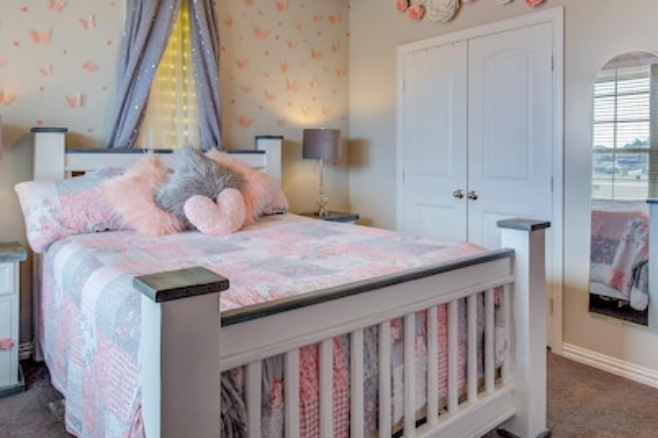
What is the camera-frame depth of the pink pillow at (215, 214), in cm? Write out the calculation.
Edges: (183, 211), (246, 211)
True size across the view ≈ 33.1 cm
Size in the image = 246 − 183 = 63 px
Focal length ≈ 490 px
Depth = focal length × true size ÷ size in the image = 490 × 33.1 ÷ 63 = 257.4 cm
